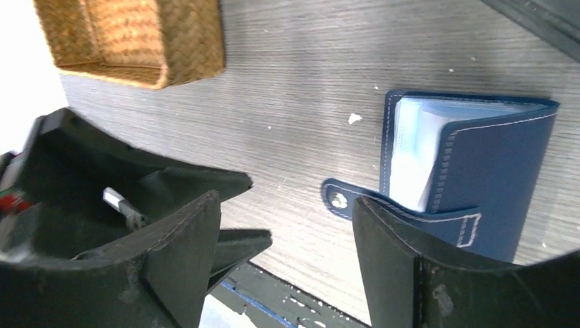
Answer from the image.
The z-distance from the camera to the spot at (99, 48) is 41.1 cm.
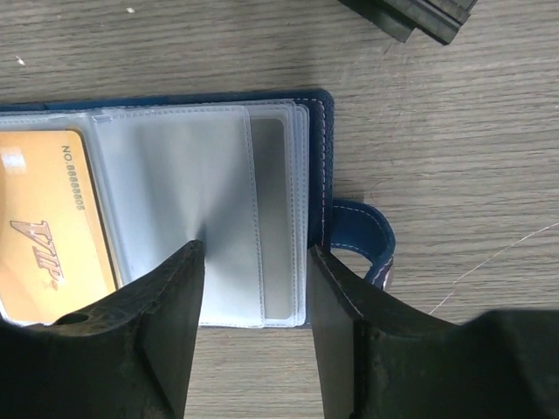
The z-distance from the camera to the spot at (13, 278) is 15.2 cm.
